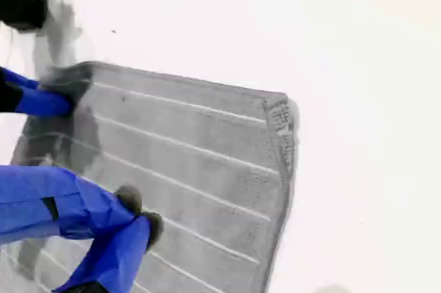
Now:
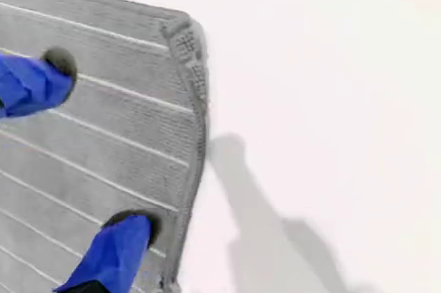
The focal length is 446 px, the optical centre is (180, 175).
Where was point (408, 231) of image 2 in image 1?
out of view
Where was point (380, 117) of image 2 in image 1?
out of view
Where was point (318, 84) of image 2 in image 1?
[435, 196]
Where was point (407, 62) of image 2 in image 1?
out of view
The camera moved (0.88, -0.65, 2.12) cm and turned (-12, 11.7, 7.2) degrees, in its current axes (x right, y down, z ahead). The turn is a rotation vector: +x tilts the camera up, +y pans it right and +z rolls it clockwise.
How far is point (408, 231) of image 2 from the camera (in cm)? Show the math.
In image 1: out of view, so can't triangulate
Depth ~ 16.7 cm
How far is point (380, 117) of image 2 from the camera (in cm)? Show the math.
In image 1: out of view, so can't triangulate
Depth ~ 16.5 cm
